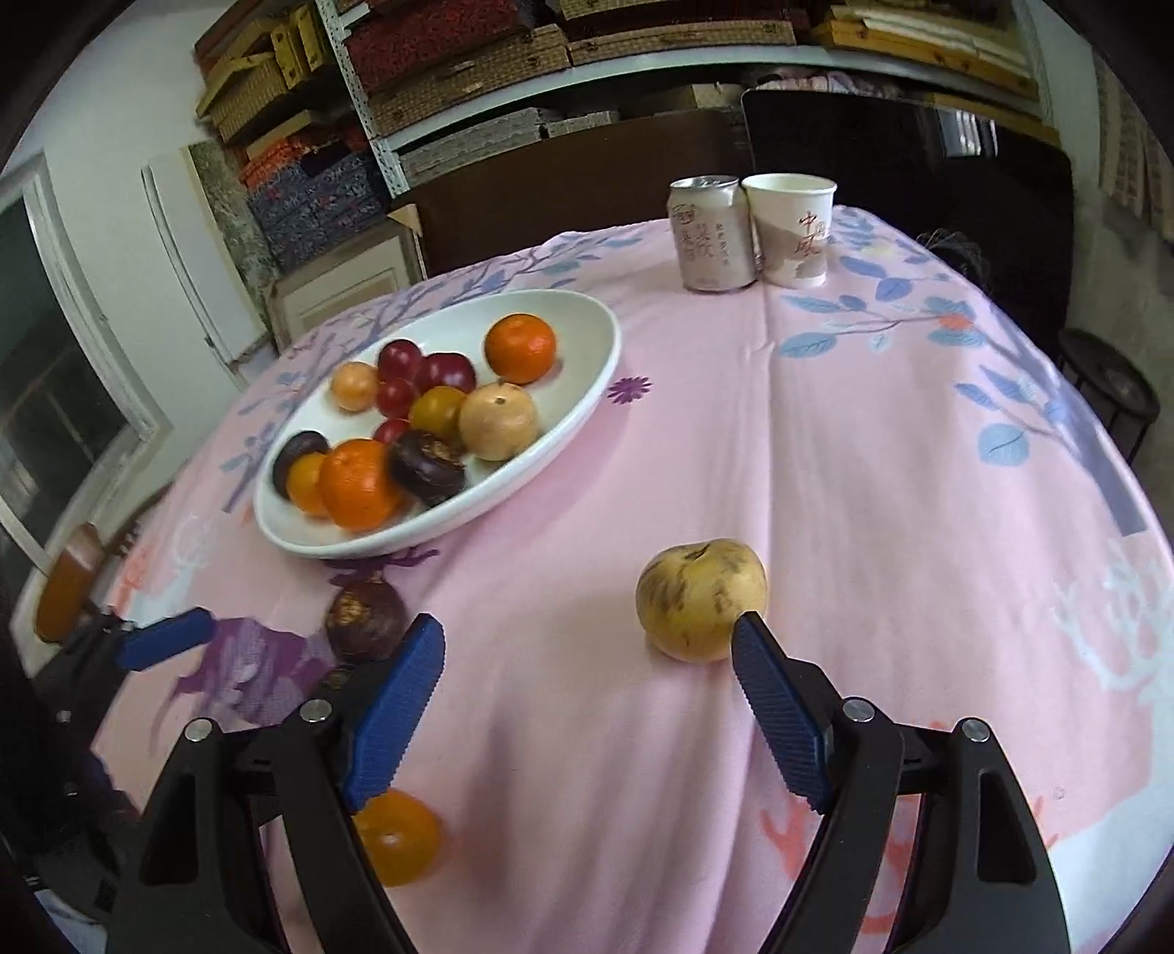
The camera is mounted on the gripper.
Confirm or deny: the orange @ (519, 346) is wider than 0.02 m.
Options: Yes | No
Yes
